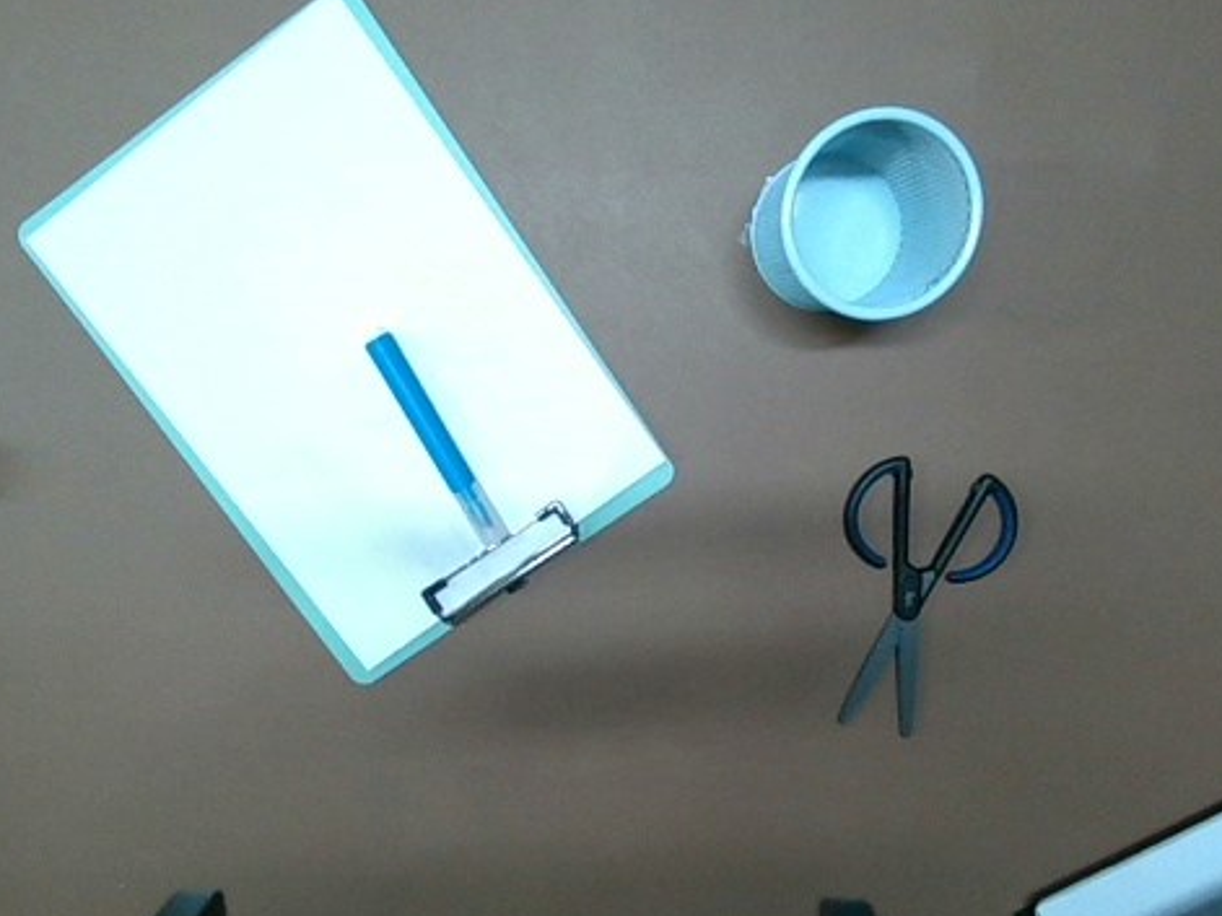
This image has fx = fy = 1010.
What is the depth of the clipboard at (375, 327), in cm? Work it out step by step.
True size ~ 22.1 cm
Opposite edges: (191, 466), (510, 226)
Size in pixels = sqrt((510 - 191)**2 + (466 - 226)**2) = 399 px
Distance from the camera = focal length * true size / size in pixels = 1010 * 22.1 / 399 = 55.9 cm
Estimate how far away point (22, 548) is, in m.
0.57
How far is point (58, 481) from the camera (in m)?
0.56
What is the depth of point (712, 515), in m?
0.57
